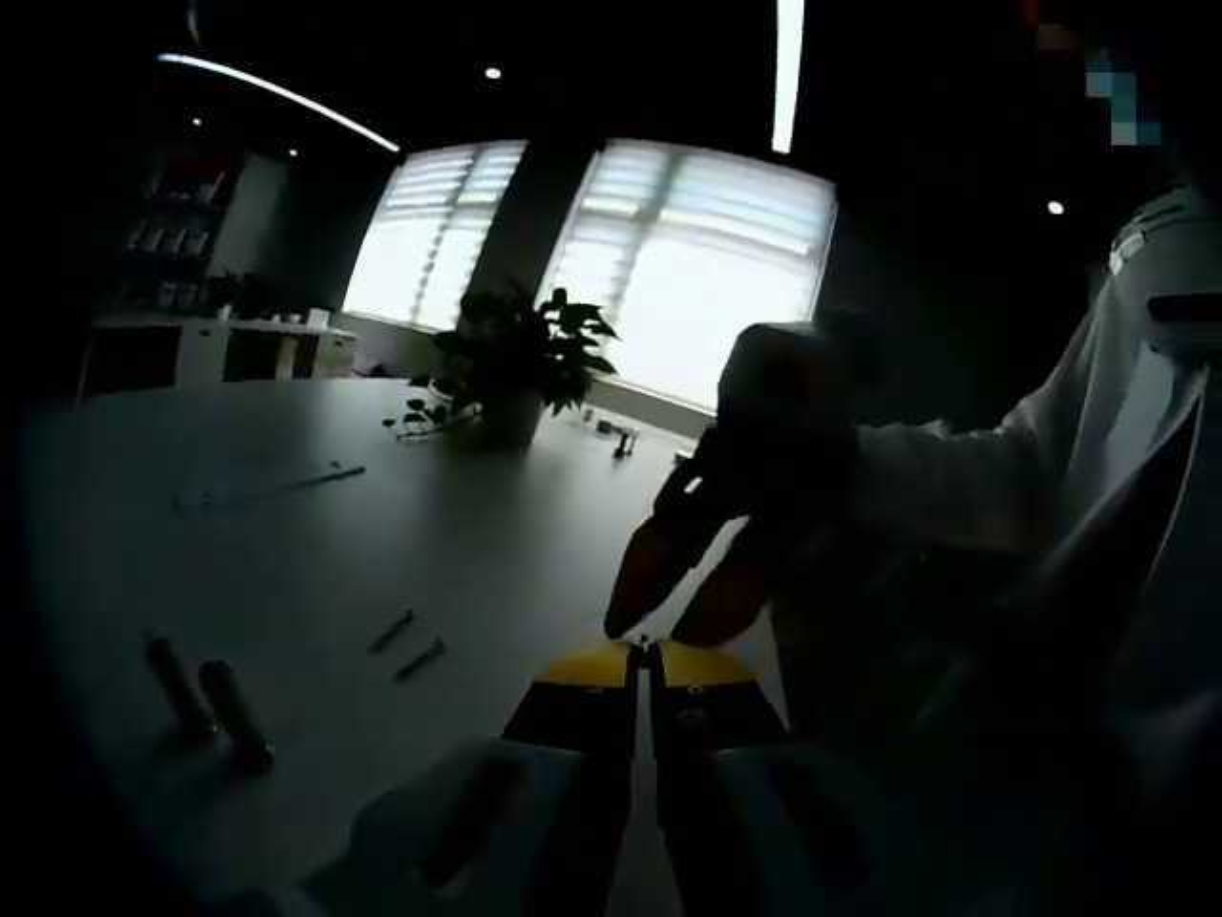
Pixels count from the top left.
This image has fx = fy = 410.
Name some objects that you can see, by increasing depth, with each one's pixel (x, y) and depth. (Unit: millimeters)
1. green potted plant: [512, 358], 793 mm
2. white window blind: [682, 251], 2364 mm
3. white cabinet: [335, 356], 2423 mm
4. white window blind: [424, 237], 2848 mm

